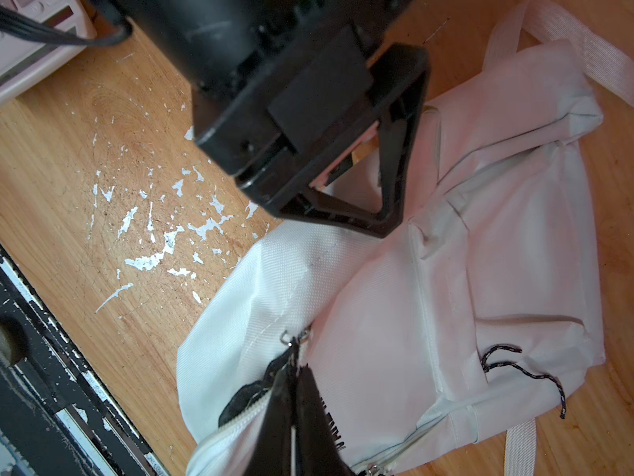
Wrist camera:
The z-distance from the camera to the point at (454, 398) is 28.9 centimeters.
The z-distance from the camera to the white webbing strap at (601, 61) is 31.3 centimeters.
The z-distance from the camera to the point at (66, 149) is 25.1 centimeters.
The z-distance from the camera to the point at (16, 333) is 26.5 centimeters.
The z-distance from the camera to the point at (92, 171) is 25.6 centimeters.
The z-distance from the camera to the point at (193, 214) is 27.5 centimeters.
